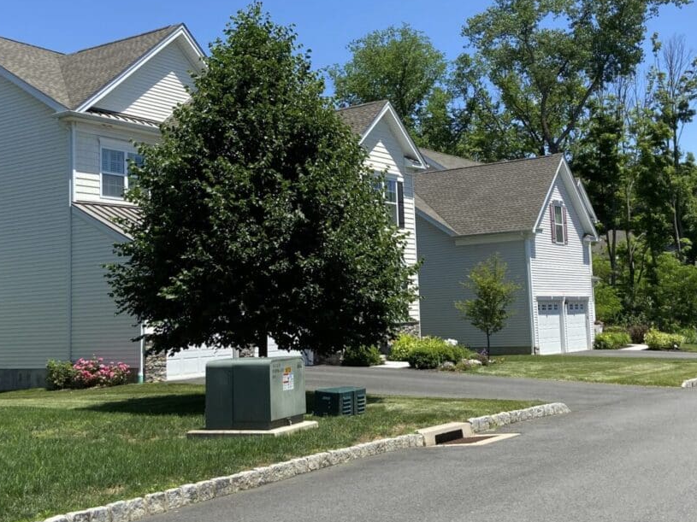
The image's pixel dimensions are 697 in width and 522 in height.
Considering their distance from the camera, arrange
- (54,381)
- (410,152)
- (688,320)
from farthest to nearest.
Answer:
(688,320)
(410,152)
(54,381)

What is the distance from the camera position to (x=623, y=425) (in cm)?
1448

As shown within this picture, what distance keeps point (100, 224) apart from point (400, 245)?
327 inches

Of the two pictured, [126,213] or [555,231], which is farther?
[555,231]

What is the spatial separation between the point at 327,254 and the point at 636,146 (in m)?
40.9

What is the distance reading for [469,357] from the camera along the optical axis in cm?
2849

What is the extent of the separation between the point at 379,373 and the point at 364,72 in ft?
143

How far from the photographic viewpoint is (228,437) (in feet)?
40.1

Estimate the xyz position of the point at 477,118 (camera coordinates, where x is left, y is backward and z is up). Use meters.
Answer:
(-8.92, -62.52, 9.87)

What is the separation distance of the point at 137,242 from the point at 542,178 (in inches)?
891

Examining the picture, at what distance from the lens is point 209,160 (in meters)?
16.1

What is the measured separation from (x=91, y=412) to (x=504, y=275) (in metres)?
18.8

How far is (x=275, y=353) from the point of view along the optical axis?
26.1m

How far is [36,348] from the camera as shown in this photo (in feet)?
77.7

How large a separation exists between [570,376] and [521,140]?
38.5m

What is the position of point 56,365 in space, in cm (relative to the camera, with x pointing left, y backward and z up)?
(705, -2225, -250)

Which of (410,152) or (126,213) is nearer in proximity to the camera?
(126,213)

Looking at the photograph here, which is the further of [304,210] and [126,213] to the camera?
[126,213]

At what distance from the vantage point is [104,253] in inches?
866

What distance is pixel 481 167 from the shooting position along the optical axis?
3946 cm

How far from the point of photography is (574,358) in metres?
31.1

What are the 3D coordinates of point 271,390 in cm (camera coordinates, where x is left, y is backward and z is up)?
(108, -1294, -181)

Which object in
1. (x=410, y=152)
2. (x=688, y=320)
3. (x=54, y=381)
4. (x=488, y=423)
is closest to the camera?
(x=488, y=423)
